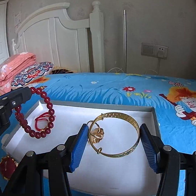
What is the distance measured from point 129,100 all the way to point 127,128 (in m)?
0.099

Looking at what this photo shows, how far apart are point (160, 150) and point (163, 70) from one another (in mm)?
733

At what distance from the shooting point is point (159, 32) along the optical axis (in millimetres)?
528

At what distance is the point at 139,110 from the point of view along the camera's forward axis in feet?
0.722

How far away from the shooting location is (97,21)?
599mm

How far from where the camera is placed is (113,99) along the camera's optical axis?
299mm

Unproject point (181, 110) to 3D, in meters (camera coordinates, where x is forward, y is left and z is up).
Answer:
(0.228, -0.217, -0.033)

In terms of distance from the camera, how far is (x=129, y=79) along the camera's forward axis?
391 mm

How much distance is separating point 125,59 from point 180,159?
2.198 ft

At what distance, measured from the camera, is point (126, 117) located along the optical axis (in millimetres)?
138

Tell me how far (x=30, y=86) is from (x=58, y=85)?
150 millimetres

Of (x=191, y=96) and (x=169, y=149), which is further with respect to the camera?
(x=191, y=96)

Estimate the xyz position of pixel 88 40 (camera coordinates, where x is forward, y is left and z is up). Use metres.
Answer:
(0.745, 0.082, 0.419)

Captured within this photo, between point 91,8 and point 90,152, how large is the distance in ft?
2.849

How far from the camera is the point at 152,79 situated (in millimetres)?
384

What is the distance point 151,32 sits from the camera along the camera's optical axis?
55.0 centimetres

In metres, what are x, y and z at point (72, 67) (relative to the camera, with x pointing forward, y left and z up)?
(0.917, 0.225, 0.259)

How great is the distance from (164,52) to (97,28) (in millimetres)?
466

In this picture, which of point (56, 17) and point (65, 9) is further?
point (56, 17)

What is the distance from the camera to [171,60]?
1.892 feet

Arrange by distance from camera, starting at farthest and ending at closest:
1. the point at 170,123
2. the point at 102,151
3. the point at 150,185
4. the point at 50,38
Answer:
the point at 50,38
the point at 170,123
the point at 102,151
the point at 150,185

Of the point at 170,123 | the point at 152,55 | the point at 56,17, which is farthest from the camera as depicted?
the point at 56,17

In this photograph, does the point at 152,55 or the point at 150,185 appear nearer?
the point at 150,185
